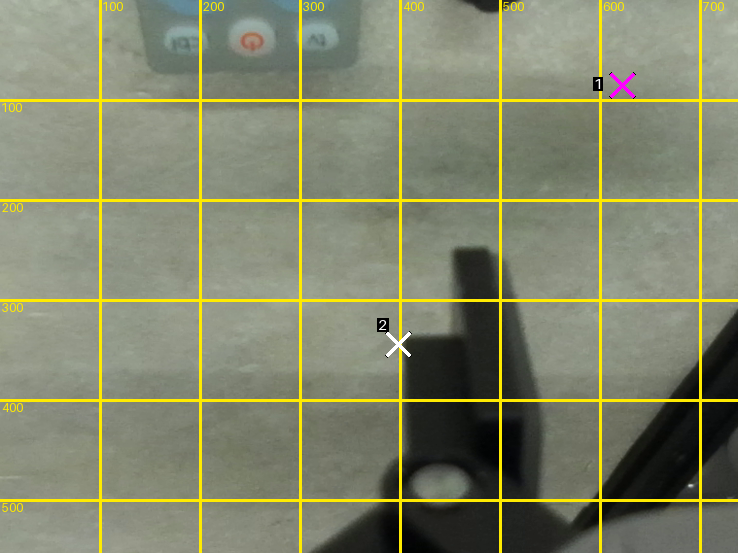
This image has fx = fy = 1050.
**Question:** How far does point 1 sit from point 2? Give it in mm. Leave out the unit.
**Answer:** 125

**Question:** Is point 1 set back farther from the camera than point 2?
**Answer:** No.

